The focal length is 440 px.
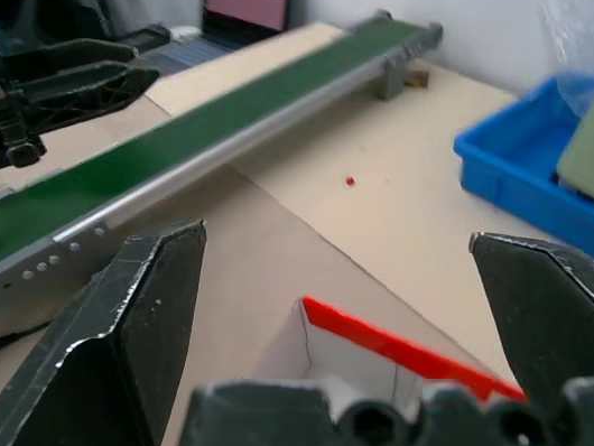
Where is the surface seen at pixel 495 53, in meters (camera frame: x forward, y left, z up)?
(0.601, -0.278, 0.237)

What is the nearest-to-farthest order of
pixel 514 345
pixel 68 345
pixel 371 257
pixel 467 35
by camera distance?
pixel 68 345
pixel 514 345
pixel 371 257
pixel 467 35

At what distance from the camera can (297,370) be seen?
12.38 inches

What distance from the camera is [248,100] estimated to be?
51.5cm

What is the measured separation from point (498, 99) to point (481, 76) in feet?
0.188

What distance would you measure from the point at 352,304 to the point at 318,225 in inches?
4.04

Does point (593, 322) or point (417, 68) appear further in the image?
point (417, 68)

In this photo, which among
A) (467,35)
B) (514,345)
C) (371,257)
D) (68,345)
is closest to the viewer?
(68,345)

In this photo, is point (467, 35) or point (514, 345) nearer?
point (514, 345)

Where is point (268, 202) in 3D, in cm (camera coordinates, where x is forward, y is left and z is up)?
(48.5, 3.0, 2.3)

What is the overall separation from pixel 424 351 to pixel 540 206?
0.231m

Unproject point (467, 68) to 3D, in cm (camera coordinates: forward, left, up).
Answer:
(64.7, -25.6, 23.1)

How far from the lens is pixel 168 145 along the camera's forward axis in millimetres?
458

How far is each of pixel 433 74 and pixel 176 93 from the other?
0.395 meters

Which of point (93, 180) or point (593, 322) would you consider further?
point (93, 180)

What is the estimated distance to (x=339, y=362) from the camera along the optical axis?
1.013 feet

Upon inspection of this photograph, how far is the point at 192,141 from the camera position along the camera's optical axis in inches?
18.11

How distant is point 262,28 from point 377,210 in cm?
61.8

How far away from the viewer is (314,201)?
0.481 m

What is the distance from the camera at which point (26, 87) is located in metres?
0.260

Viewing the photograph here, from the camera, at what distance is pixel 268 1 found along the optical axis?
893 millimetres

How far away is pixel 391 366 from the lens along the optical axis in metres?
0.273

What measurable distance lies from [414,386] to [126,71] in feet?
0.861
